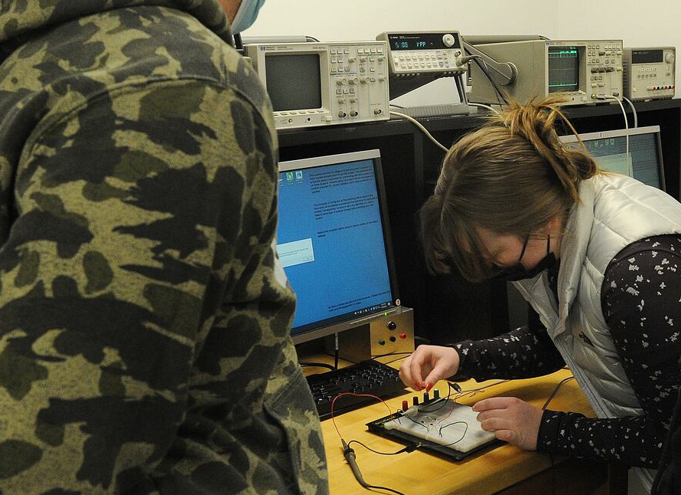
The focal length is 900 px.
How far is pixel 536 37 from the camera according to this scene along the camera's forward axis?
7.84 ft

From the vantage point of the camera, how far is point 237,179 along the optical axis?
66 cm

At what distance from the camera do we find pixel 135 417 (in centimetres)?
64

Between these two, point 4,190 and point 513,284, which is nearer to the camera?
point 4,190

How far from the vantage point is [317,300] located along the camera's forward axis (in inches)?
73.6

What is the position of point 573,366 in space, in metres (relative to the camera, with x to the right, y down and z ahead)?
(0.45, 0.23, 1.70)

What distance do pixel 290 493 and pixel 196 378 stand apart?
0.55 ft

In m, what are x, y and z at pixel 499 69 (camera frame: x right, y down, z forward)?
(0.41, -0.46, 2.31)

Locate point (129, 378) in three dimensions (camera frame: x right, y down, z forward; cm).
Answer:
(-14, 9, 63)

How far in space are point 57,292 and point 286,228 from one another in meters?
1.20

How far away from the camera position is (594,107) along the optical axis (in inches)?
94.9

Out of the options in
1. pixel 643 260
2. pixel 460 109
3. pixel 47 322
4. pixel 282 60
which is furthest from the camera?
pixel 460 109

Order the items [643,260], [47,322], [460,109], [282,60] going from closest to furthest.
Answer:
[47,322], [643,260], [282,60], [460,109]

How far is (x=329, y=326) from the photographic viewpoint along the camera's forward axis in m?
1.88

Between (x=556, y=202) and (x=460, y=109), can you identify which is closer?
(x=556, y=202)

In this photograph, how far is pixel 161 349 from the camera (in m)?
0.64

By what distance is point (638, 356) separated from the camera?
54.0 inches

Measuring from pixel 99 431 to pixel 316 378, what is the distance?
124cm

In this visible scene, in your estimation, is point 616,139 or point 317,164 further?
point 616,139

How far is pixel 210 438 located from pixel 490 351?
1132 mm

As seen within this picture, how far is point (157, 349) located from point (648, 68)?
223cm

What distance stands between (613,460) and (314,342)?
2.75ft

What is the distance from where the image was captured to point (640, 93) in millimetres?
2518
